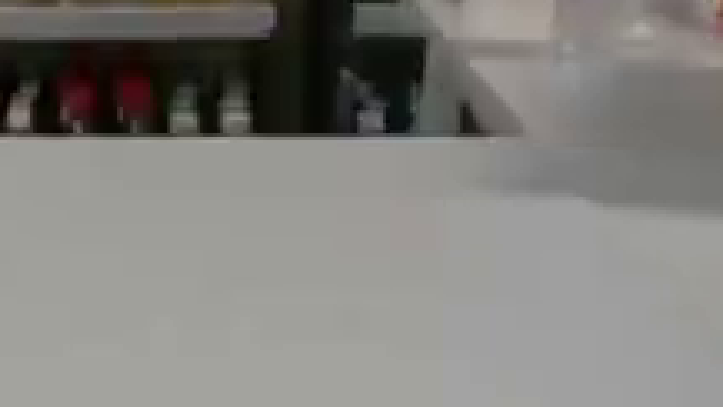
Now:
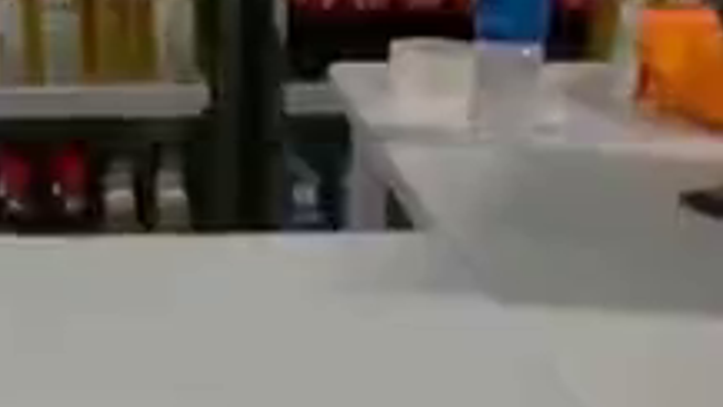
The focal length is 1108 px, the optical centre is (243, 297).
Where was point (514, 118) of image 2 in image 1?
[599, 33]
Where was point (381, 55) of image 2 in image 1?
out of view
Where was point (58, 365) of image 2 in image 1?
[148, 258]
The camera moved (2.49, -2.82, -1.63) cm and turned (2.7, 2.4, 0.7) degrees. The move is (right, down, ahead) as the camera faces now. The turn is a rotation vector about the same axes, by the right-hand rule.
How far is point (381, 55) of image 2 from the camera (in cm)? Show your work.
Match in image 1: out of view, so can't triangulate
Depth by eye ≈ 149.8 cm
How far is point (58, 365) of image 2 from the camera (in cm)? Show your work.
Match in image 1: (148, 258)
Lens distortion: small
With the camera's turn undone = (148, 258) rotated by (-2.7, -2.4, -0.7) degrees = (101, 312)
Parallax in y = 312 - 365 = -53 px
Pixels from centre = 312 - 297 = 15 px
Depth = (focal length × move down - pixels from centre × move ahead) / parallax = (1108 × (-2.82) - 15 × (-1.63)) / (-53) = (-3124.56 - (-24.45)) / (-53) = -3100.11 / (-53) = 58.5 cm
